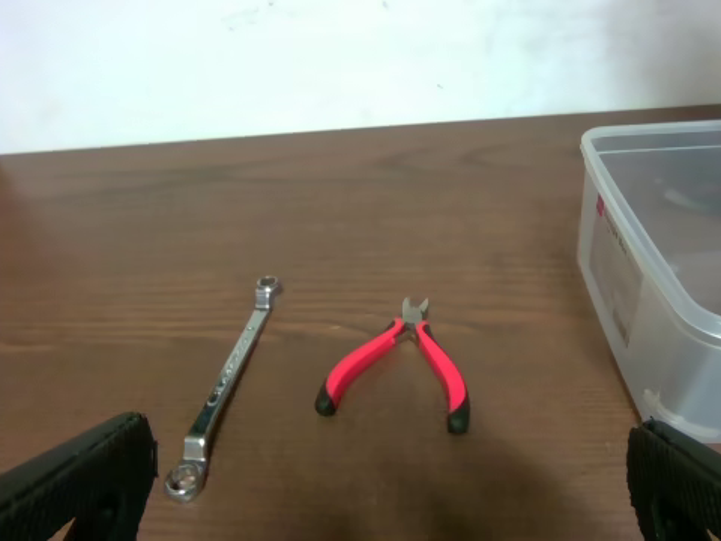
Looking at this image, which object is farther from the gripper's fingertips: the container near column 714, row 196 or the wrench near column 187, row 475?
container
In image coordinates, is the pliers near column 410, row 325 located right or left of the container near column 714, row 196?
left
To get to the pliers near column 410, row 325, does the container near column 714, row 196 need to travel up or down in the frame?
down
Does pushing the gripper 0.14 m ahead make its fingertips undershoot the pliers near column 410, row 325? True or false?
true
